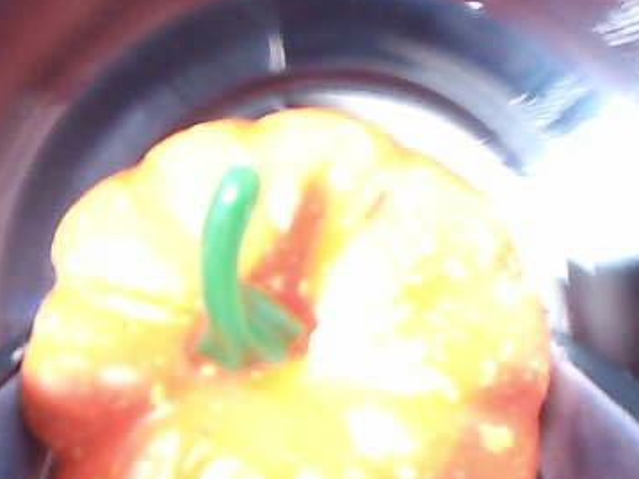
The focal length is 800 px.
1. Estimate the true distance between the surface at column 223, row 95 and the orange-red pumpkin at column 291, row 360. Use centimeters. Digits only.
11.8
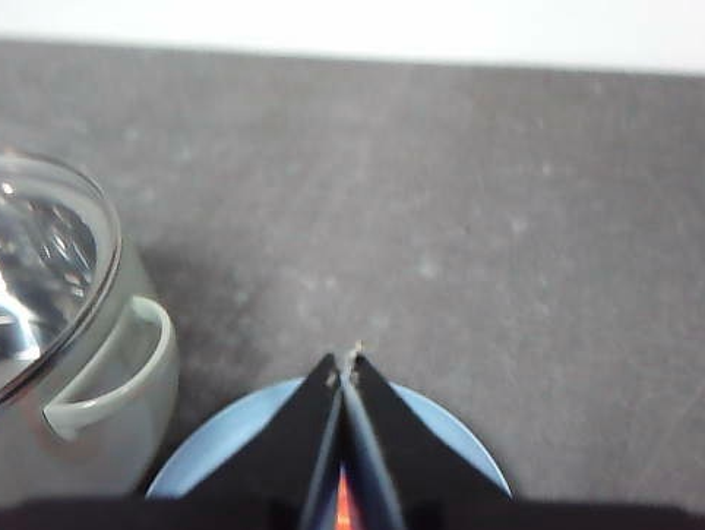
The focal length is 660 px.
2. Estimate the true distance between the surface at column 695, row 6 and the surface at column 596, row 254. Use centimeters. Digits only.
32.5
